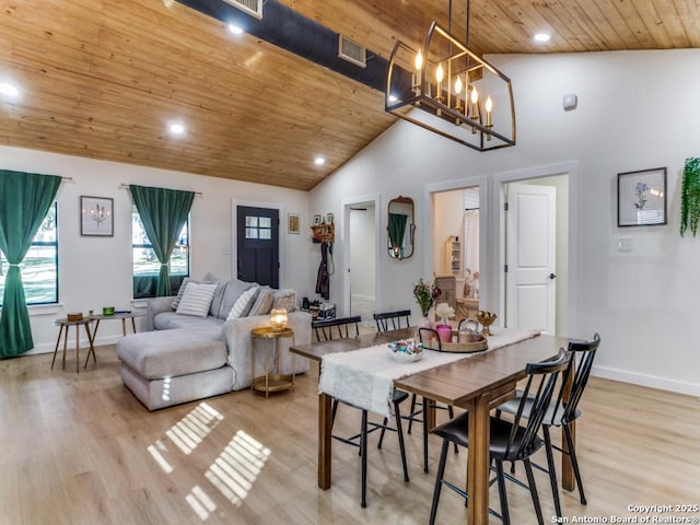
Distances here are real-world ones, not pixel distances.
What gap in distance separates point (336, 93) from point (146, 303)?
3907 millimetres

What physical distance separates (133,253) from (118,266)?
0.27 metres

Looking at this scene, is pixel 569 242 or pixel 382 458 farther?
pixel 569 242

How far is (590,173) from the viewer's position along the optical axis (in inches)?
153

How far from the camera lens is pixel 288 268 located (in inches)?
283

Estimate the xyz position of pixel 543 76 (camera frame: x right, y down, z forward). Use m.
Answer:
(2.05, -1.98, 4.16)

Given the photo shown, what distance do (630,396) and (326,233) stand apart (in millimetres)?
4869

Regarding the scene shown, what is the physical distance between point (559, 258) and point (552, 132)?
180cm

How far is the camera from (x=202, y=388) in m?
3.29

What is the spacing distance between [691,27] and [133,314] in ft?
18.6

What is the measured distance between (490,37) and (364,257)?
494cm

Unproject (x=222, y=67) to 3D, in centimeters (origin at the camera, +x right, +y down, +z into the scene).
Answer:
(-130, -200, 400)

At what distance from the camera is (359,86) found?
4.84m

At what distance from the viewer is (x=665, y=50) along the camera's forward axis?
3.45 meters

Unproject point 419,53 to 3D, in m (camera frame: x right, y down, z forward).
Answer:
(0.36, -1.09, 2.04)

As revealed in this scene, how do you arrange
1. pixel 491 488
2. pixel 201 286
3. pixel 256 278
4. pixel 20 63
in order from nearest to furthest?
pixel 491 488
pixel 20 63
pixel 201 286
pixel 256 278

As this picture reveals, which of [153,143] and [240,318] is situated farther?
[153,143]

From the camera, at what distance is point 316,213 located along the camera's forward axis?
7.27m

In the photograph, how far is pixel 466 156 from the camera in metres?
4.88

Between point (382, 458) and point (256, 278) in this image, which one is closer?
point (382, 458)

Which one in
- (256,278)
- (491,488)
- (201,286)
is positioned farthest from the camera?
(256,278)

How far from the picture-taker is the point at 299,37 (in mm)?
3018

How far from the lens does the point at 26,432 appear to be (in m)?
2.69
